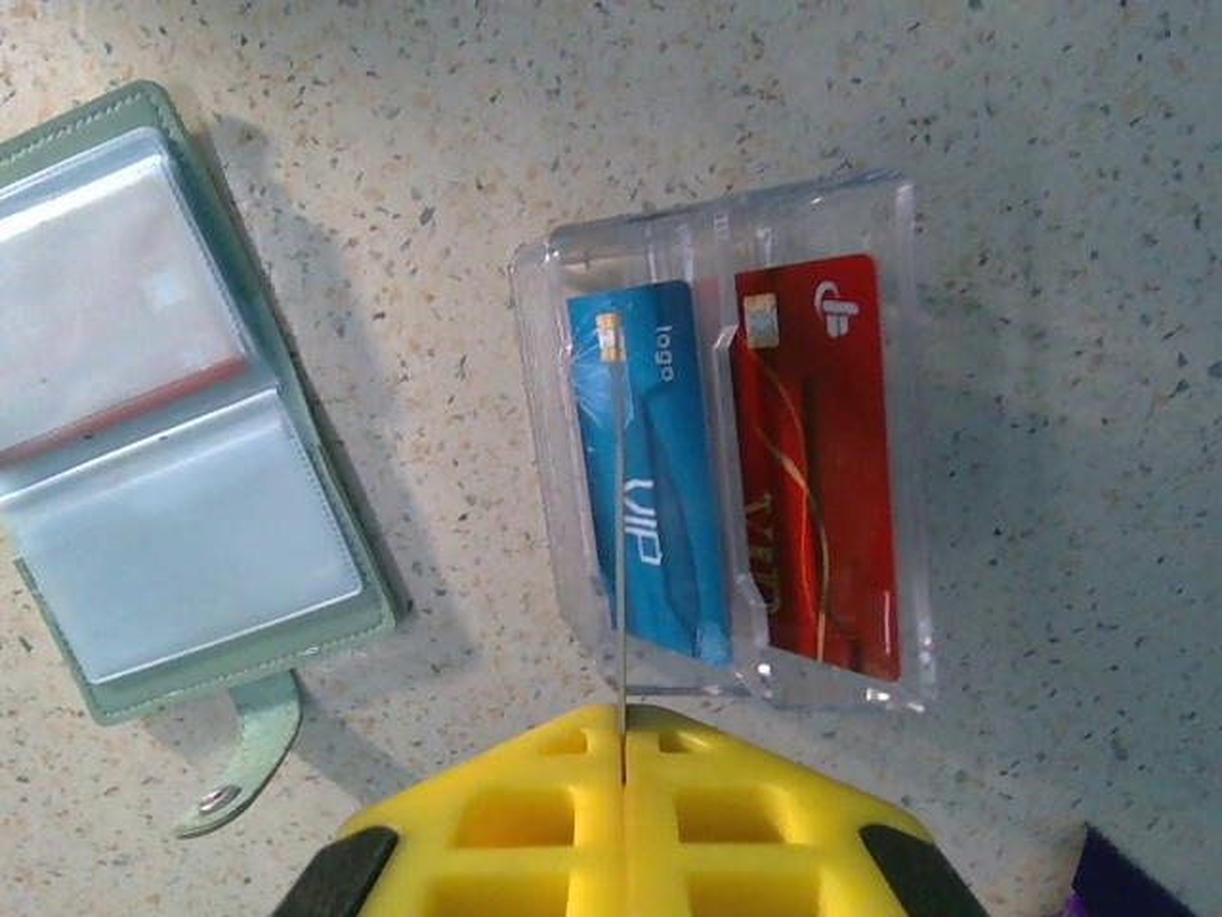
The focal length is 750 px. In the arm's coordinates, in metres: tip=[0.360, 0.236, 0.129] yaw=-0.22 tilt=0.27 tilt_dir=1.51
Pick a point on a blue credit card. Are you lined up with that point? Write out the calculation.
Blue credit card: pixel (673, 572)
Going straight down, the gripper lands at: (638, 545)
Offset right in the picture ≈ 0.008 m
Offset up in the picture ≈ -0.005 m
Picture right, in the arm's axes = (cos(yaw), sin(yaw)) = (cos(-0.22), sin(-0.22)) = (0.976, -0.218)
Picture up, in the arm's axes = (-sin(yaw), cos(yaw)) = (0.218, 0.976)
Move = offset right × picture right + offset up × picture up = 0.008 × (0.976, -0.218) + (-0.005) × (0.218, 0.976) = (0.007, -0.007) m
New position = tip + move = (0.360, 0.236) + (0.007, -0.007) = (0.367, 0.229) m
Length of the move = √(0.007² + (-0.007)²) = 0.010 m
Lined up (within 0.02 m)? 0.010 < 0.02, so yes
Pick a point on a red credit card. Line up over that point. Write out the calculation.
Red credit card: pixel (808, 342)
Going straight down, the gripper lands at: (638, 545)
Offset right in the picture ≈ 0.034 m
Offset up in the picture ≈ 0.046 m
Picture right, in the arm's axes = (cos(yaw), sin(yaw)) = (cos(-0.22), sin(-0.22)) = (0.976, -0.218)
Picture up, in the arm's axes = (-sin(yaw), cos(yaw)) = (0.218, 0.976)
Move = offset right × picture right + offset up × picture up = 0.034 × (0.976, -0.218) + 0.046 × (0.218, 0.976) = (0.043, 0.037) m
New position = tip + move = (0.360, 0.236) + (0.043, 0.037) = (0.403, 0.273) m
Length of the move = √(0.043² + 0.037²) = 0.057 m
Lined up before moving (within 0.02 m)? 0.057 ≥ 0.02, so no
